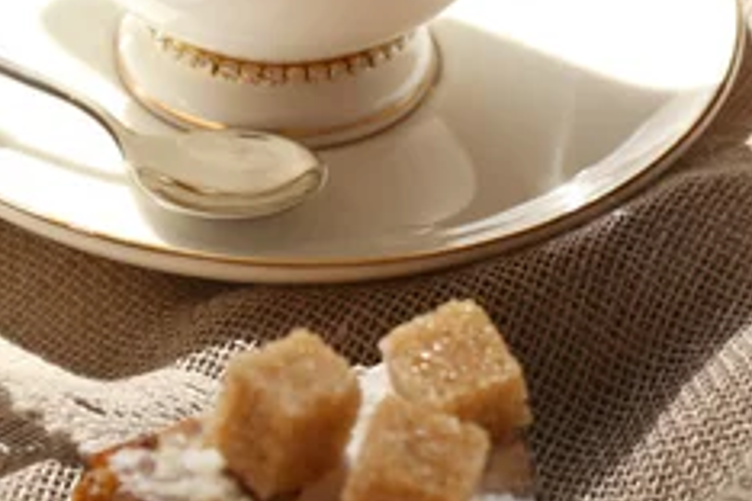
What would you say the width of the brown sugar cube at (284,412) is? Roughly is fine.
About 2 centimetres.

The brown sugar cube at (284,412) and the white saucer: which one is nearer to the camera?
Pretty sure it's the brown sugar cube.

